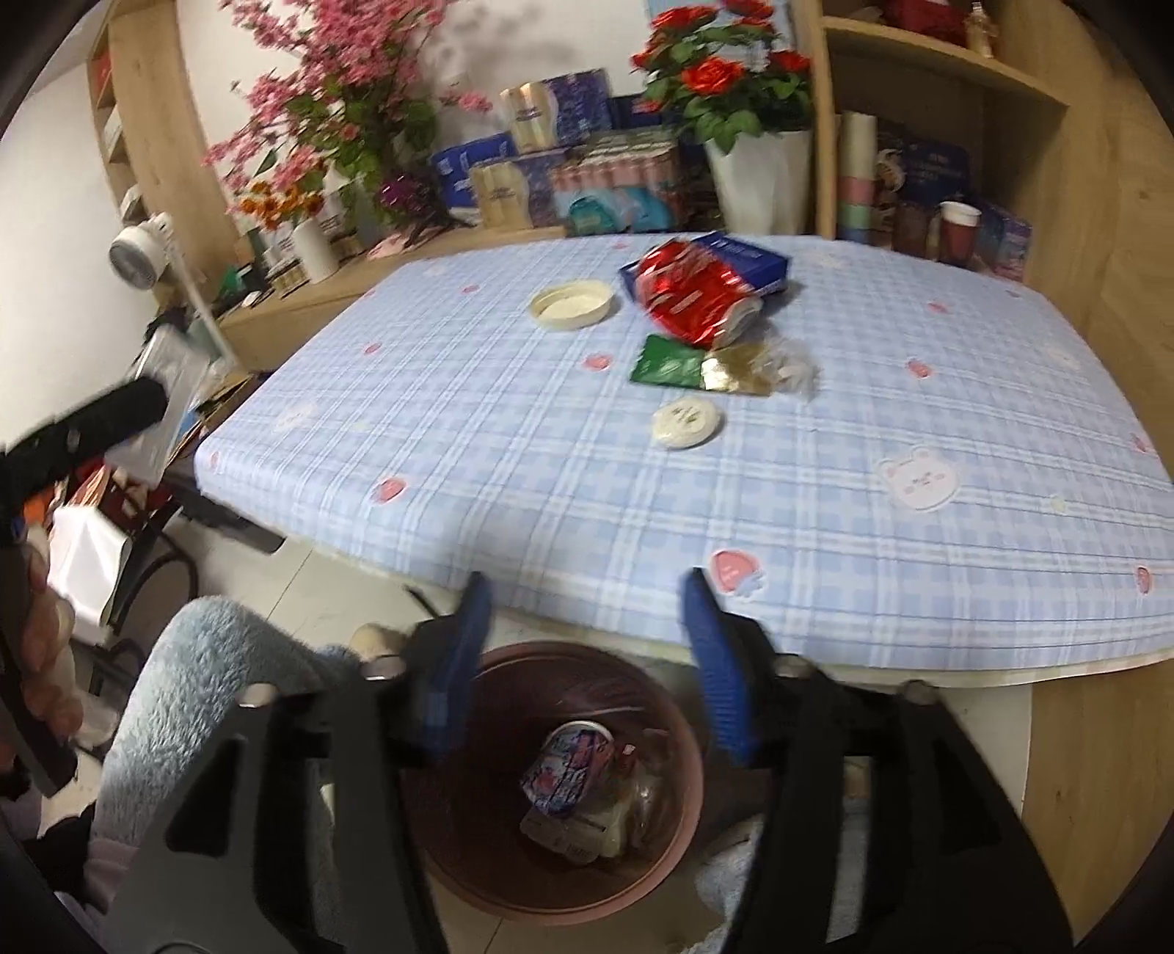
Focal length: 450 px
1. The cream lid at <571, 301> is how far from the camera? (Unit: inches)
roughly 19.5 inches
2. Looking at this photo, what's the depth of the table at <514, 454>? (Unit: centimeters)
roughly 33.3 centimeters
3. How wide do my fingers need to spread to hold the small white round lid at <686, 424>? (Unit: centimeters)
roughly 5.0 centimeters
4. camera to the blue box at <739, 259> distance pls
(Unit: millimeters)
roughly 418 millimeters
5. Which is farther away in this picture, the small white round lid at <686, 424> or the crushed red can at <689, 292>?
the crushed red can
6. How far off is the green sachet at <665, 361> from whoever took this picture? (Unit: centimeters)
roughly 35.2 centimeters
